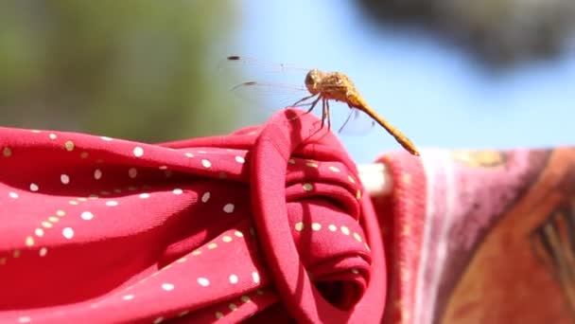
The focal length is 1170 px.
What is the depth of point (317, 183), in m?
0.29
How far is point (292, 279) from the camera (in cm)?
28.0
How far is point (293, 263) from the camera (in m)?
0.28
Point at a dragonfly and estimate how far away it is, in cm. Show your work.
Position in the image: (327, 94)
Edge pixels: (229, 56), (418, 151)
Apparent size = sqrt((418 - 229)^2 + (151 - 56)^2) = 212 px
Physical size: about 5.8 cm
Distance from the camera = focal length * physical size / apparent size = 1170 * 5.8 / 212 = 32.0 cm
